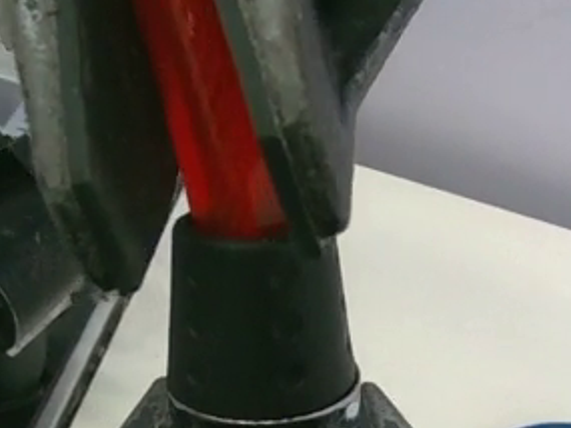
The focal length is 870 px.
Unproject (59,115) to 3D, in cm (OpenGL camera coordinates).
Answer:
(-2.0, 0.9, -7.9)

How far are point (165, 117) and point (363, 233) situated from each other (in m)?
0.529

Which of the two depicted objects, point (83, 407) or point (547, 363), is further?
point (547, 363)

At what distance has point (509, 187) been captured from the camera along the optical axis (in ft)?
2.320

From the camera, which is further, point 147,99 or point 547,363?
point 547,363

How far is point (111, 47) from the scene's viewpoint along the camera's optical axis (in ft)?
0.286

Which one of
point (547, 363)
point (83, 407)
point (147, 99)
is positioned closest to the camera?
point (147, 99)

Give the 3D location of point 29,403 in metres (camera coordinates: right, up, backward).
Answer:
(-0.137, -0.101, -0.454)

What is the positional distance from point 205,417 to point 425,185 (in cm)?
63.1

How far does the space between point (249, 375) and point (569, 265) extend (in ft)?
1.899

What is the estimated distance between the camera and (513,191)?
70.8 centimetres

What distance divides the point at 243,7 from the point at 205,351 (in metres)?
0.045

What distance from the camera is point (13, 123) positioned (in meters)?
0.632

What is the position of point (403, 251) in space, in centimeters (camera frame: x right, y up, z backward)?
(8.4, -2.7, -61.5)

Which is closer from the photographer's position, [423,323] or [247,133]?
[247,133]

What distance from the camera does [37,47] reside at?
8.1 centimetres

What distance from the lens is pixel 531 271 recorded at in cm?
62.7

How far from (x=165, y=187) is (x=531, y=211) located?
0.660 meters

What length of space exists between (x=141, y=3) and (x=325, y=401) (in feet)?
0.171

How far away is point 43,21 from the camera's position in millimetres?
81

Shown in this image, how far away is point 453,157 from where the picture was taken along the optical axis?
2.300 ft

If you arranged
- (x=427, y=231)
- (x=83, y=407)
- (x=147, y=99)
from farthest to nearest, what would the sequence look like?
(x=427, y=231) → (x=83, y=407) → (x=147, y=99)

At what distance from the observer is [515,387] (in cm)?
54.5
